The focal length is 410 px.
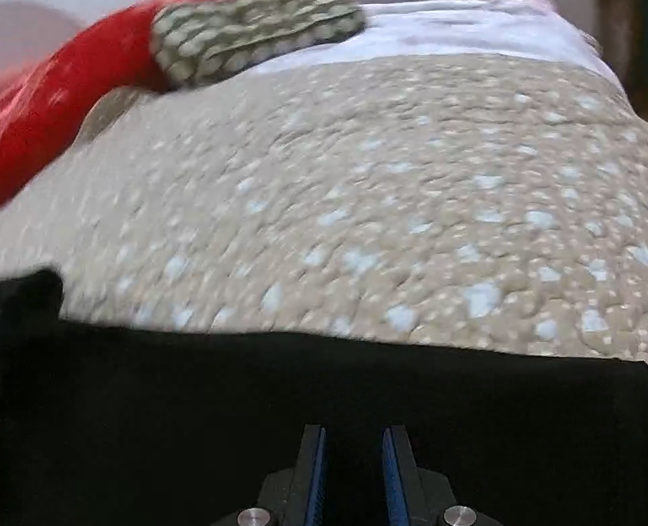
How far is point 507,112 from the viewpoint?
306 millimetres

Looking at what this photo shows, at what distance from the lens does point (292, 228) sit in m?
0.238

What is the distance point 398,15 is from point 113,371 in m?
1.027

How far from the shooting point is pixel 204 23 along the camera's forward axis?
658mm

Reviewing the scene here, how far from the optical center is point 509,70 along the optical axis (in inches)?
15.45

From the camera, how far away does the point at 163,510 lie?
0.115 meters

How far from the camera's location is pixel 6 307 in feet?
0.658

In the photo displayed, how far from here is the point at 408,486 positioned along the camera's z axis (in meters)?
0.079

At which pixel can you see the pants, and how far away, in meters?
[478,407], 0.115 meters

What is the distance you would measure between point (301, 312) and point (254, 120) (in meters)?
0.289

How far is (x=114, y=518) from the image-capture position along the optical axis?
11.5cm

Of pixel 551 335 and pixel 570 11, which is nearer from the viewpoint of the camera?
pixel 551 335

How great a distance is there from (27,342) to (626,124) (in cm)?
43.9

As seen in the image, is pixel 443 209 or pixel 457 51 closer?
pixel 443 209

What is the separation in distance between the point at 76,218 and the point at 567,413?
1.364 feet

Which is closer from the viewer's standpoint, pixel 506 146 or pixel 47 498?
pixel 47 498

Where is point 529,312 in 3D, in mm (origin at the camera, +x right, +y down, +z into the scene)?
(83, 18, 153)

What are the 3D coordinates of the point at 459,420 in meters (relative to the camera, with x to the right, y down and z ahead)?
(0.041, 0.047, 0.114)
